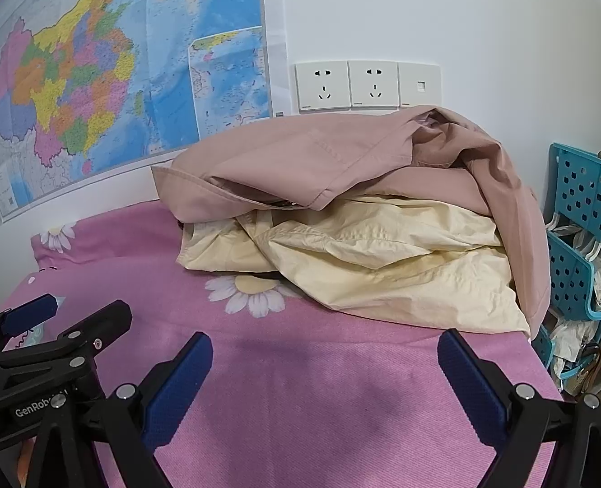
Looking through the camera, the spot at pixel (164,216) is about 0.483 m away.
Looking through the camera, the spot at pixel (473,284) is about 0.225 m away.
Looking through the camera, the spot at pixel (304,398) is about 0.194 m away.
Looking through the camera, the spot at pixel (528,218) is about 0.229 m away.
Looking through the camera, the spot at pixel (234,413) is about 0.188 m away.
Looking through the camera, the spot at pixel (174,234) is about 0.494 m away.
